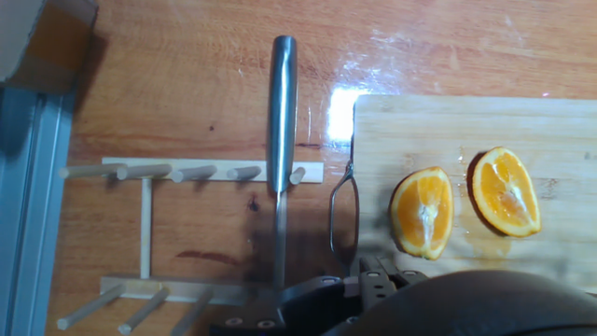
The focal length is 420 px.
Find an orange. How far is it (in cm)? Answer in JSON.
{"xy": [422, 205], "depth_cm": 36.1}
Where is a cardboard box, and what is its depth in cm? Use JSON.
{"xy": [47, 26], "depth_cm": 35.3}
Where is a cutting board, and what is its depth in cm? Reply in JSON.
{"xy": [420, 132], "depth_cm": 39.1}
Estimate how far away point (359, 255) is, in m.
0.397
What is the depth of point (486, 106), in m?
0.389
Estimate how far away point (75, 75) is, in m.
0.418
